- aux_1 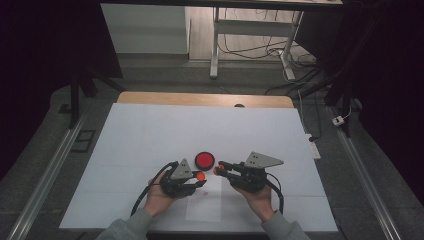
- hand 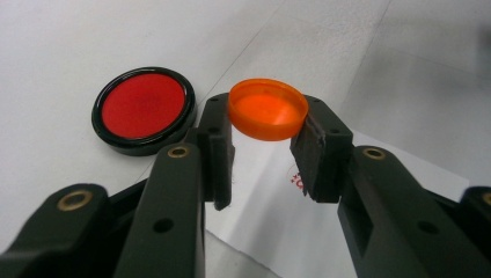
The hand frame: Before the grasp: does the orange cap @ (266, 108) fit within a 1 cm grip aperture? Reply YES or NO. NO
